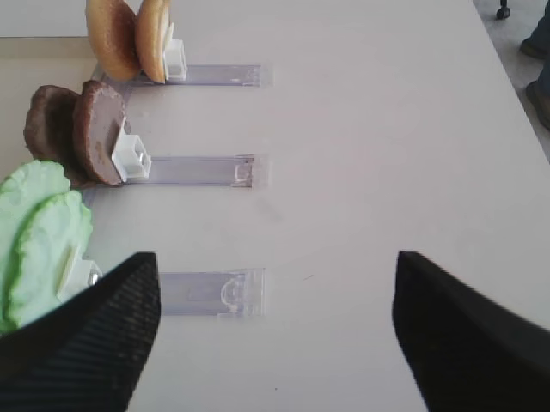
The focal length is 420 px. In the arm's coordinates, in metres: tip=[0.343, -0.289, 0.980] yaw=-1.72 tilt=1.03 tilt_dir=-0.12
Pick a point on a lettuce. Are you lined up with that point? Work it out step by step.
Lettuce: pixel (39, 233)
Going straight down, the gripper lands at: (283, 402)
Offset right in the image ≈ -0.127 m
Offset up in the image ≈ 0.063 m
Image right, in the arm's axes = (cos(yaw), sin(yaw)) = (cos(-1.72), sin(-1.72)) = (-0.149, -0.989)
Image up, in the arm's axes = (-sin(yaw), cos(yaw)) = (0.989, -0.149)
Move = offset right × image right + offset up × image up = -0.127 × (-0.149, -0.989) + 0.063 × (0.989, -0.149) = (0.081, 0.116) m
Goal = tip + move = (0.343, -0.289) + (0.081, 0.116) = (0.424, -0.173) m
Length of the move = √(0.081² + 0.116²) = 0.141 m
Lined up (within 0.02 m)? 0.141 ≥ 0.02, so no
